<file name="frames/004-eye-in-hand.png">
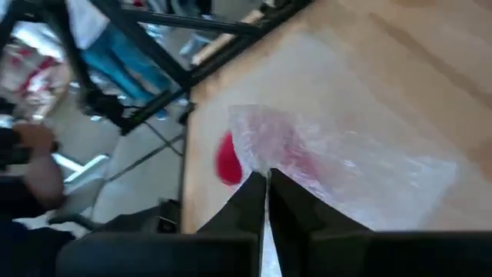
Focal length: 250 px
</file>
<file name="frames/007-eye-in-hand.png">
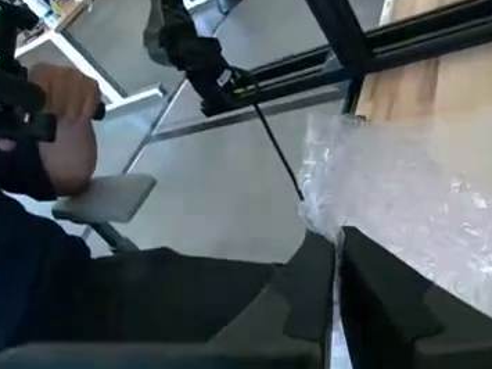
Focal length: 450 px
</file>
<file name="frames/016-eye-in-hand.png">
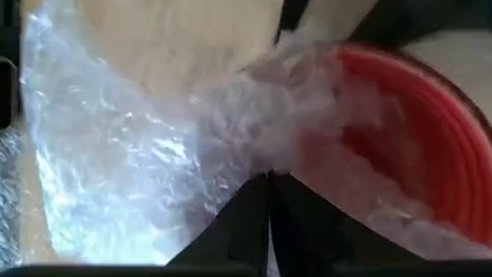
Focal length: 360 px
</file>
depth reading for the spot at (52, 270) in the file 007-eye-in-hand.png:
75.3 centimeters
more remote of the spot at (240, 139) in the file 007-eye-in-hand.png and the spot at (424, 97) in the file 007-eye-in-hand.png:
the spot at (240, 139) in the file 007-eye-in-hand.png
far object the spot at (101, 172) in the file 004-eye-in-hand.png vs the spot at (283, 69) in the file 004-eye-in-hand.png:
the spot at (101, 172) in the file 004-eye-in-hand.png
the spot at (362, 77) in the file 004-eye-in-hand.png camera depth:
35.6 centimeters
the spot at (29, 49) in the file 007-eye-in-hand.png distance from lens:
270.7 centimeters
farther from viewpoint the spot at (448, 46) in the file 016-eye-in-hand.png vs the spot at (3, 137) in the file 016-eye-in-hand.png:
the spot at (3, 137) in the file 016-eye-in-hand.png
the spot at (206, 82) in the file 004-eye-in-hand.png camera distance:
65.7 centimeters
